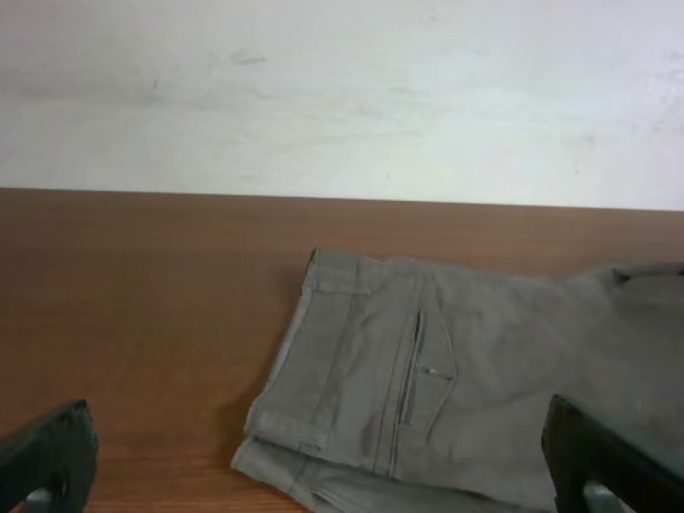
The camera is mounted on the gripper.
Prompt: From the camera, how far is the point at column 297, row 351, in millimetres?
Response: The estimated depth of the point at column 297, row 351 from the camera is 364 mm.

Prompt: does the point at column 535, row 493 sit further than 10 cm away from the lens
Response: Yep.

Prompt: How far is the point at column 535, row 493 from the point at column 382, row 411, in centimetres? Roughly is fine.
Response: The point at column 535, row 493 and the point at column 382, row 411 sit about 10 cm from each other.

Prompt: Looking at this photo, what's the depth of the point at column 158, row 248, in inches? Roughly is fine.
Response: The point at column 158, row 248 lies at roughly 19 in from the camera.

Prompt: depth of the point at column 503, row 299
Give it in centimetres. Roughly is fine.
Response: The range from the camera to the point at column 503, row 299 is 45 cm.

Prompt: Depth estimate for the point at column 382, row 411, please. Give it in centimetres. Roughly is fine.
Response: The point at column 382, row 411 sits 32 cm from the camera.

